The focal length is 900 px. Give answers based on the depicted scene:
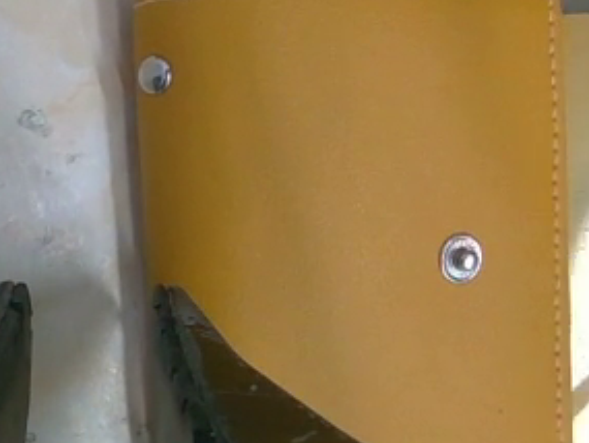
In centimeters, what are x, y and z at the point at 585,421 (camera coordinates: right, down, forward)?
(5.4, 3.8, 19.0)

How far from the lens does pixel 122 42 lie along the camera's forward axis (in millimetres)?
160

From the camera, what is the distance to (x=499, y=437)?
0.176m

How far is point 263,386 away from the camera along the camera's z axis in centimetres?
10.3

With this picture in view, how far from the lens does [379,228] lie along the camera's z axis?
0.163m

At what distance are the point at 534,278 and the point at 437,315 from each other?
2.0cm

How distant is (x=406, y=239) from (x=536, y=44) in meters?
0.043

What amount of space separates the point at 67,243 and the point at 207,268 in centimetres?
2.5

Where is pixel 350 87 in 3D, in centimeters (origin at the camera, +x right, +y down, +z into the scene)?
(0.9, -2.3, 15.9)

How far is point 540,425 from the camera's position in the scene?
17.9 cm

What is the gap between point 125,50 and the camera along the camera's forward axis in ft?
0.526

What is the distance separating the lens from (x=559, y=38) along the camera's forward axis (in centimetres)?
17.5

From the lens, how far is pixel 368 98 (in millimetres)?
161

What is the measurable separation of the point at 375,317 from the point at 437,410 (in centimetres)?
2.1

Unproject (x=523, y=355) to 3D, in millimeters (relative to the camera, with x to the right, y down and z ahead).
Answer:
(40, 24, 176)

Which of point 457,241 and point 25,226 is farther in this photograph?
point 457,241

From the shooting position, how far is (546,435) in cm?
18.0

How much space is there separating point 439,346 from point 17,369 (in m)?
0.078
